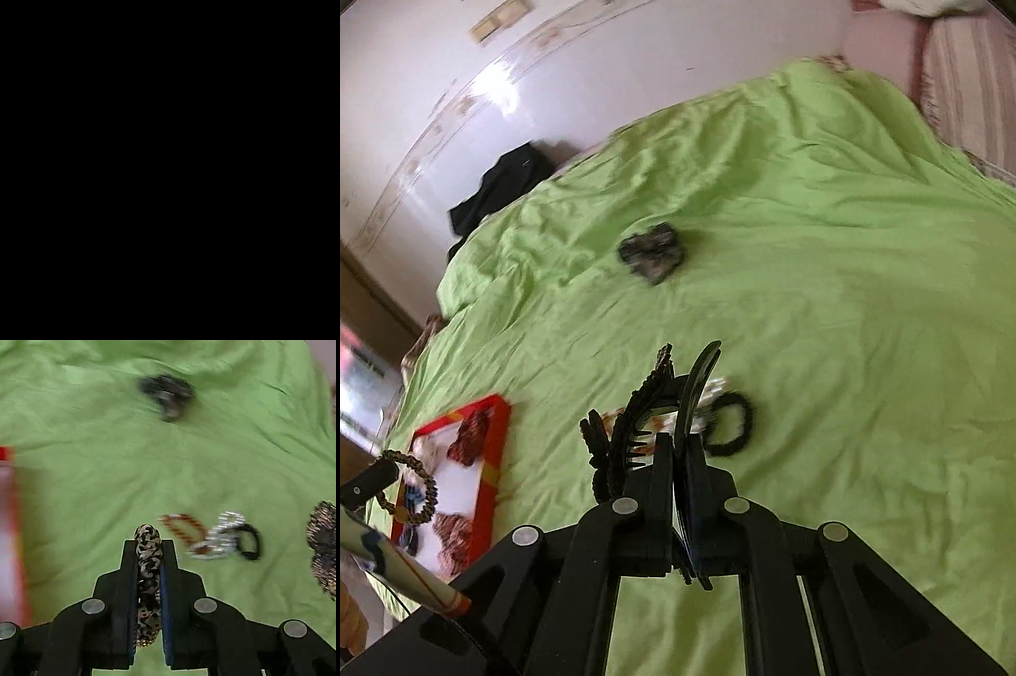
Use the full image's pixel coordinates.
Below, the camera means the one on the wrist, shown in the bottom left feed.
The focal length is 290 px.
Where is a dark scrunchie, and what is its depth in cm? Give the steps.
Pixel: (167, 391)
Opposite edges: (156, 375), (184, 412)
Size in pixels = √((184 - 156)² + (412 - 375)²) = 46 px
Real size ≈ 8.1 cm
Distance = focal length × real size / size in pixels = 290 × 8.1 / 46 = 51.1 cm
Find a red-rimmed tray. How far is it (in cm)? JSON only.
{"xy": [13, 536], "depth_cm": 23.9}
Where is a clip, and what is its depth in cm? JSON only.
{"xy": [329, 550], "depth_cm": 22.2}
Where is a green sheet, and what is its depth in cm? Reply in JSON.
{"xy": [67, 404], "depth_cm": 42.2}
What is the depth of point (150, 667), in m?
0.22
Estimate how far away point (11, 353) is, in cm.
44.9
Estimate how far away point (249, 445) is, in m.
0.54
